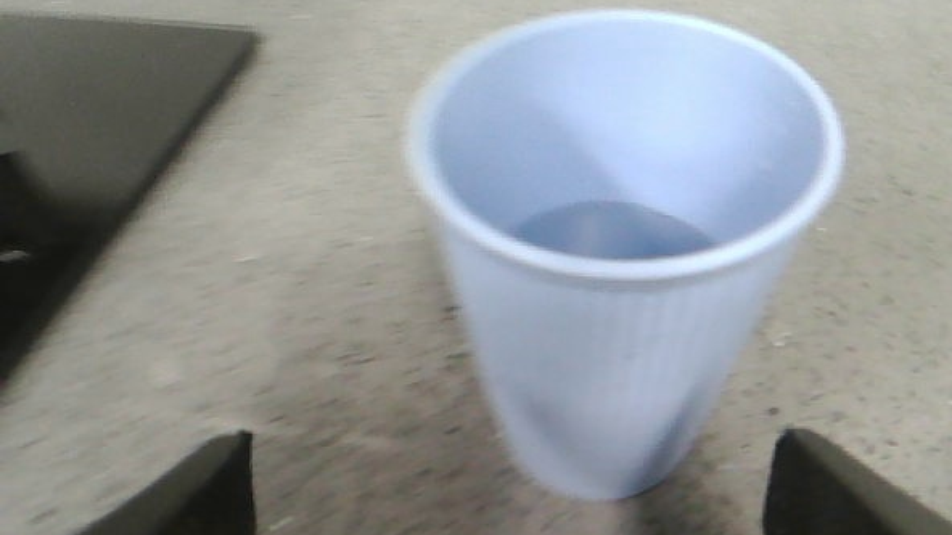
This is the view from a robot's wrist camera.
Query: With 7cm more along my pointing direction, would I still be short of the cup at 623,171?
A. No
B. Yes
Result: B
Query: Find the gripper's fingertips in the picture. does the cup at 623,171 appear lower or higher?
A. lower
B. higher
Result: B
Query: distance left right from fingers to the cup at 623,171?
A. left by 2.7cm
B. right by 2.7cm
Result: B
